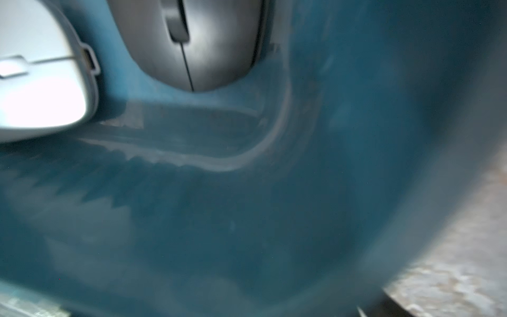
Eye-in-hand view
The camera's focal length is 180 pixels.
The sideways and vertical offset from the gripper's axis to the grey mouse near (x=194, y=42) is 1.7 centimetres to the left and 9.3 centimetres up.
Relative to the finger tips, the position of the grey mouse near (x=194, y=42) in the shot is higher.
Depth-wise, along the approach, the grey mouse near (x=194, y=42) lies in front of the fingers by 0.8 centimetres.
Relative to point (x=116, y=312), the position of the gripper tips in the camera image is higher.
